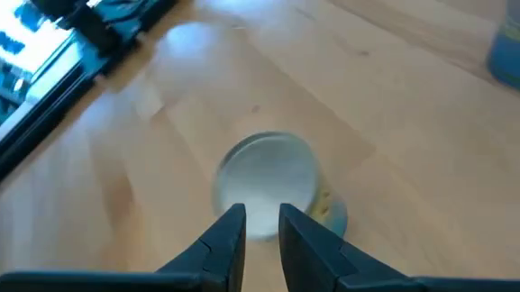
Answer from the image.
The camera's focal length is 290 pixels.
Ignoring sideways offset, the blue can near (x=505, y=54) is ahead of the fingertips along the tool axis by 123 mm.
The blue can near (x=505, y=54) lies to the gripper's right.
